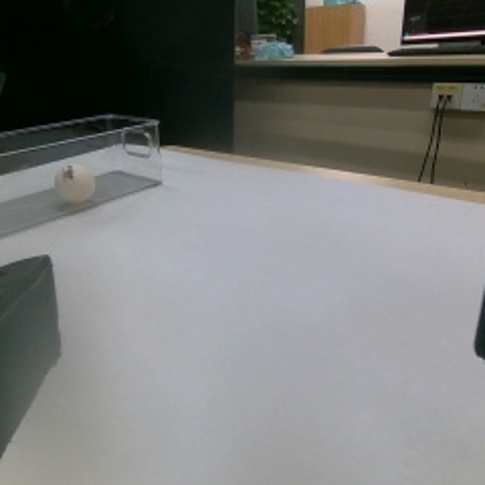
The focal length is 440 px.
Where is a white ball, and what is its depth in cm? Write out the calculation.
Position in the image: (73, 180)
Edges: (74, 164), (74, 203)
Size in pixels = 203 - 164 = 39 px
Actual size ≈ 3.8 cm
Distance from the camera = focal length * actual size / size in pixels = 440 * 3.8 / 39 = 42.9 cm
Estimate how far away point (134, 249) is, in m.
0.360
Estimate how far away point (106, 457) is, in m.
0.180
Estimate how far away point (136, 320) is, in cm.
26.9
